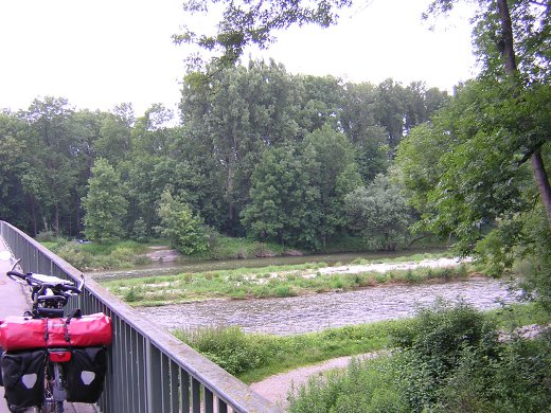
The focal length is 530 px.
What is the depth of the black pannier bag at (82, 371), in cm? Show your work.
Endpoints: (85, 347), (85, 403)
Real span ≈ 33.8 cm
Span in pixels = 403 - 347 = 56 px
Distance = focal length * real span / span in pixels = 530 * 33.8 / 56 = 319.9 cm
